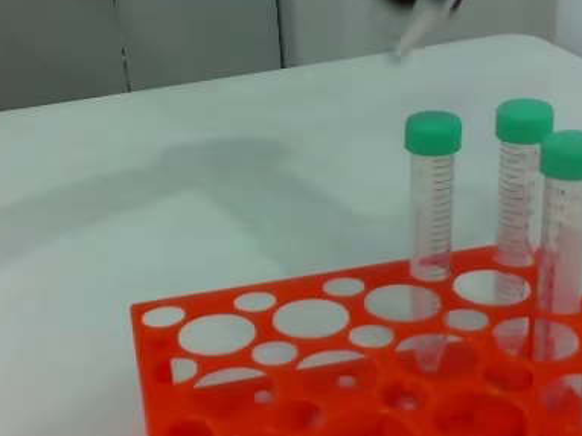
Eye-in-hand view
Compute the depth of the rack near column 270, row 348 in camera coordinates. The estimated depth of the rack near column 270, row 348 from the camera is 36.1 centimetres.
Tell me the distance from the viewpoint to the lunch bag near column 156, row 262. This photo doesn't show any lunch bag.
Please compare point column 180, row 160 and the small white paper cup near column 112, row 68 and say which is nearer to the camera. I can't tell, because I don't see any small white paper cup.
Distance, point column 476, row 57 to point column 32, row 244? The segment joining point column 476, row 57 and point column 32, row 244 has a length of 45.8 centimetres.
